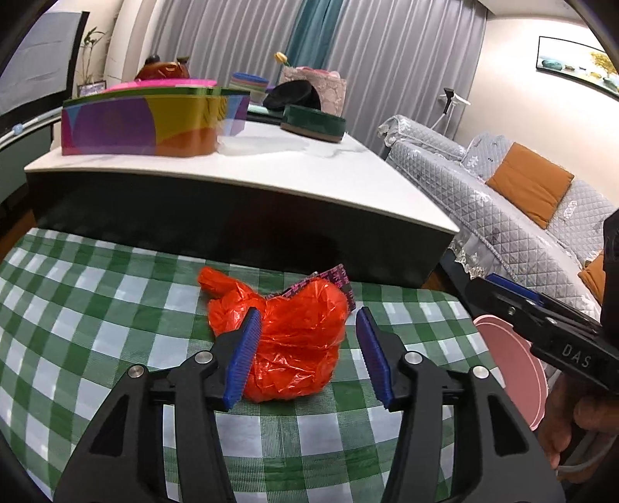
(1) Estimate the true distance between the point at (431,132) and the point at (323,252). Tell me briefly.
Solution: roughly 1710 millimetres
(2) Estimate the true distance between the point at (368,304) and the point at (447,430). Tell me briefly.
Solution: roughly 166 millimetres
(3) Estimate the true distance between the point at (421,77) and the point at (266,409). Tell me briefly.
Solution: roughly 2432 millimetres
